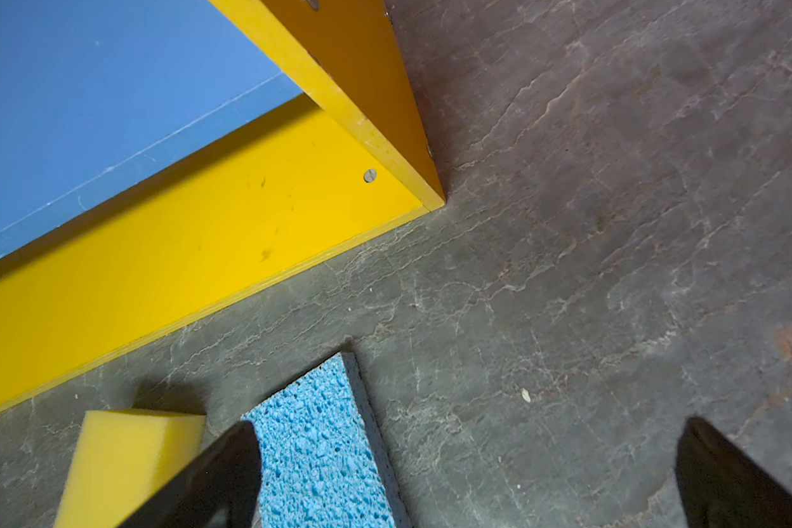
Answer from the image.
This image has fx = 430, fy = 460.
teleop check: sideways distance from claw to the yellow sponge at pixel (x=136, y=446)?
A) right: 19.9 cm B) left: 19.9 cm
B
What forward distance along the gripper's pointing direction separates the fingertips from the blue sponge at pixel (x=336, y=523)?
A) 7.1 cm B) 4.5 cm C) 11.1 cm
A
How far are you from the bare blue board at pixel (x=77, y=70)? Measure from the fingertips.
A) 23.0 cm B) 2.2 cm C) 10.6 cm D) 4.9 cm
A
